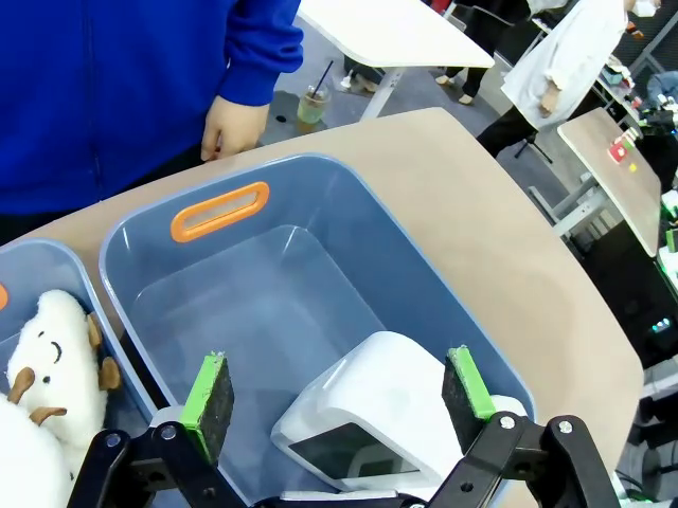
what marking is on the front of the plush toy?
it has a simple smiley face with dark eyes and a curved mouth.

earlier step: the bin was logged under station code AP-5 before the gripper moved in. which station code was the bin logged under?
AP-5

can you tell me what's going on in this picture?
a two-fingered gripper is reaching over a blue-grey bin with a white device in it, next to another bin of white plush toys, while someone stands across the table.

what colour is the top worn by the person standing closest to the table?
bright blue

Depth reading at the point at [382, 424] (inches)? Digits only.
6.1

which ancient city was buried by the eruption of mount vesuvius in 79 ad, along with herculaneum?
pompeii

